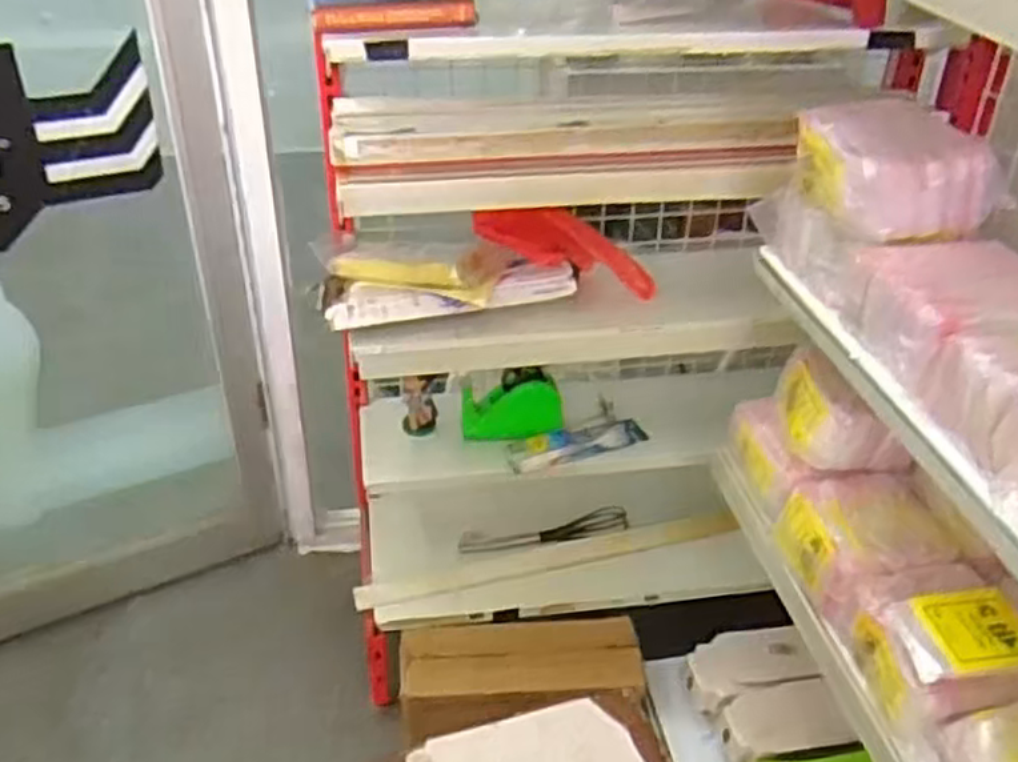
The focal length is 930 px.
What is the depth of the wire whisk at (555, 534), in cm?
168.0
